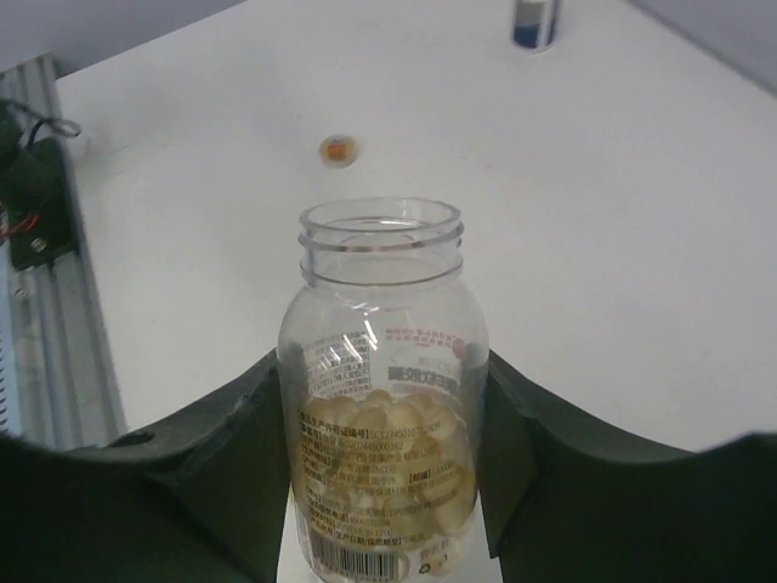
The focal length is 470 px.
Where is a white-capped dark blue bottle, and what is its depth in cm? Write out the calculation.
Location: (534, 22)
Edge pixels: (512, 25), (556, 25)
Apparent size = 556 − 512 = 44 px
Actual size ≈ 4.9 cm
Distance = focal length × actual size ÷ apparent size = 470 × 4.9 ÷ 44 = 52.3 cm
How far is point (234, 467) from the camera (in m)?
0.08
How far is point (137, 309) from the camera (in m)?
0.46
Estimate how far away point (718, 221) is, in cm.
42.0
